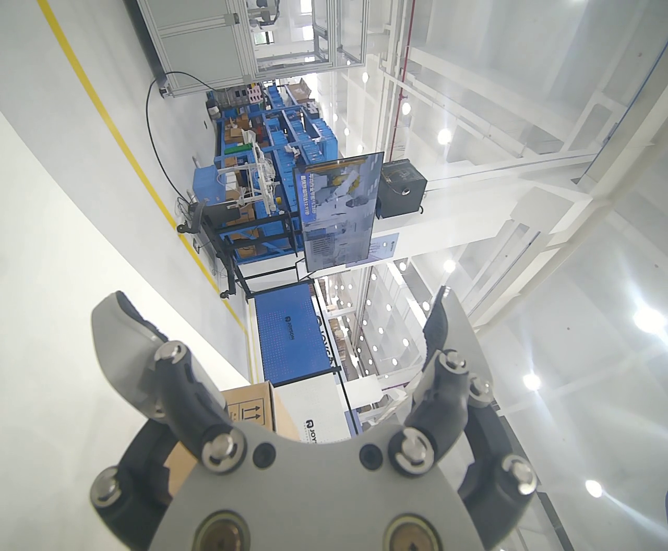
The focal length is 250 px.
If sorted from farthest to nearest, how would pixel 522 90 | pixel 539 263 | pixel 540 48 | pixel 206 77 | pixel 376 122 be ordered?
pixel 376 122 > pixel 539 263 > pixel 522 90 > pixel 540 48 > pixel 206 77

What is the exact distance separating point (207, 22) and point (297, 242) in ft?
6.989

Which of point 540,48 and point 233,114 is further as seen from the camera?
point 233,114

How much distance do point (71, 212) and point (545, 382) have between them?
20.641 feet

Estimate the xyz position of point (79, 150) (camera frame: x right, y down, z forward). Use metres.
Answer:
(-1.137, -0.612, 1.094)

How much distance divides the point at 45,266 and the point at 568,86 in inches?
228.49

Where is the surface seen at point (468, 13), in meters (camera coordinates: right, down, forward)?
(2.274, -4.067, 3.423)

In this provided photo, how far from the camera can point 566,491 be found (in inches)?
143.24

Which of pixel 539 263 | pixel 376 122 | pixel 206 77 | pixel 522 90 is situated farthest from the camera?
pixel 376 122

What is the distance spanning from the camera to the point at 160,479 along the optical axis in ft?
0.235

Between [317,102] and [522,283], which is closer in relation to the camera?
[522,283]

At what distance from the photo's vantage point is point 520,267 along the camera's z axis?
4.277 metres

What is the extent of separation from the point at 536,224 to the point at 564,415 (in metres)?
3.278

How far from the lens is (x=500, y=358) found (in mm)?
4787

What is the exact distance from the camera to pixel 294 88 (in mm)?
5195

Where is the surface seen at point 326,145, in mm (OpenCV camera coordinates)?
(118, -2146, 3956)

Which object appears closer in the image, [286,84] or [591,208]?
[591,208]

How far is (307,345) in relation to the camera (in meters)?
3.426

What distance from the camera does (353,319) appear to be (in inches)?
244.04

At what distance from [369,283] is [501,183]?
133.30 inches

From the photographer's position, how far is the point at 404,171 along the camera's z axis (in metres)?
3.508

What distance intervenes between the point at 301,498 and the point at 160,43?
3.178 metres

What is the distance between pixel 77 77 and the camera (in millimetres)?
1137
